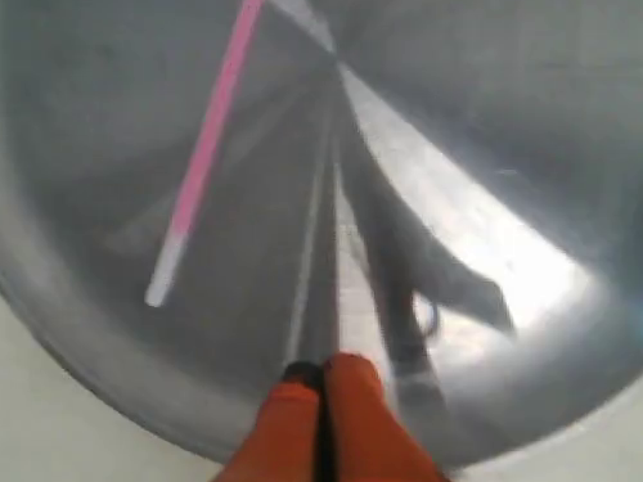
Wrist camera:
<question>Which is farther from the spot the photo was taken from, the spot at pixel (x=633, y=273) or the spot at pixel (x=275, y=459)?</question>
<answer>spot at pixel (x=633, y=273)</answer>
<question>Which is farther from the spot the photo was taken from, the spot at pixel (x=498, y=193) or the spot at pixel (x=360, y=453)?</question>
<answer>spot at pixel (x=498, y=193)</answer>
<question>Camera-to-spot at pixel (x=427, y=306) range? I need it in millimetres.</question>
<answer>207</answer>
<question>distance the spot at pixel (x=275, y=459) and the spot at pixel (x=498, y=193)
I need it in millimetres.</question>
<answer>147</answer>
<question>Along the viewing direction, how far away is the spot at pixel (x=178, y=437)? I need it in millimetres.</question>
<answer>207</answer>
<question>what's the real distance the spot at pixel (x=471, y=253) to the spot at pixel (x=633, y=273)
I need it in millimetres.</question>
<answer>50</answer>
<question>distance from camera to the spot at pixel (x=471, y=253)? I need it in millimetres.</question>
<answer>207</answer>
